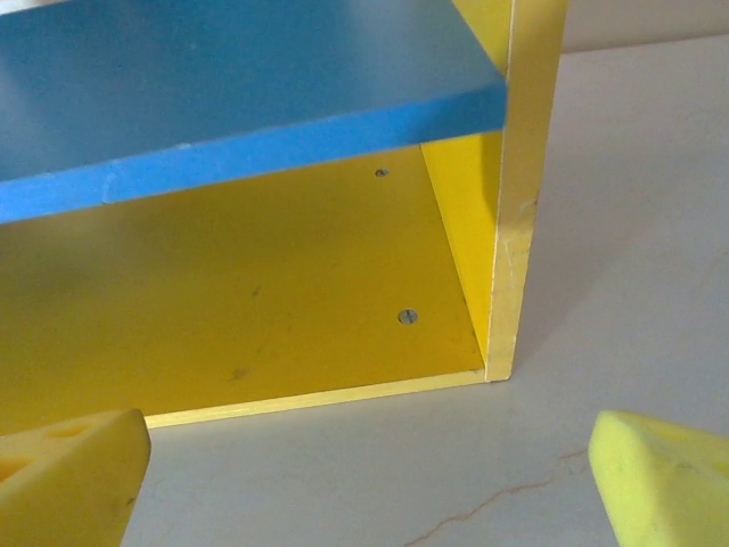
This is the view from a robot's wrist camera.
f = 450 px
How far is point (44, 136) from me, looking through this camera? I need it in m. 0.127m
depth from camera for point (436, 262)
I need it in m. 0.250m
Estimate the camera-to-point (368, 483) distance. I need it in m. 0.185m
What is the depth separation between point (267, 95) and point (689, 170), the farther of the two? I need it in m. 0.161m
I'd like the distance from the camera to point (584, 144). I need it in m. 0.315m
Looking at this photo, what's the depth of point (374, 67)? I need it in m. 0.121m
